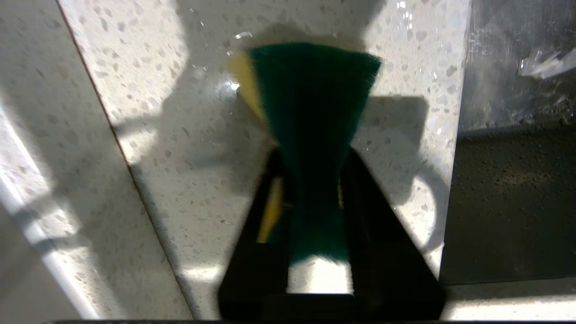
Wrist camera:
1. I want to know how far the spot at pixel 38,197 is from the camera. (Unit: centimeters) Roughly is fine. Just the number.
11
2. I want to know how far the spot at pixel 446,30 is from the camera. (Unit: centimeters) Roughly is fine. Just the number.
12
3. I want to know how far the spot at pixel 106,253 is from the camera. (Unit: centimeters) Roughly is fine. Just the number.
14
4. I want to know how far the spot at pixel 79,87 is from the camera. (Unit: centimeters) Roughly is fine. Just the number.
13
